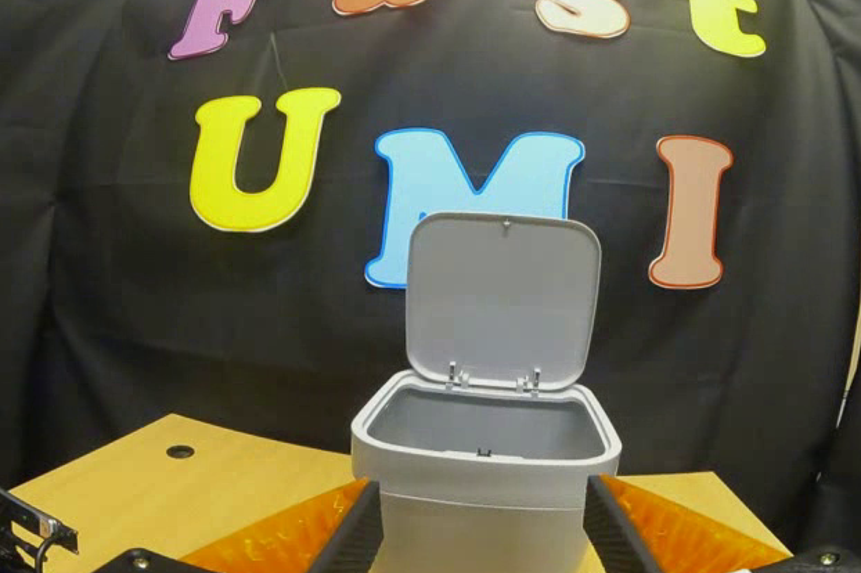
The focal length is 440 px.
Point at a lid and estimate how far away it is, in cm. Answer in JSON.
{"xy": [504, 267], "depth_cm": 43.1}
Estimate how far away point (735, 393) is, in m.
0.731
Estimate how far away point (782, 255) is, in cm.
67.9
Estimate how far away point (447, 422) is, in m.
0.477
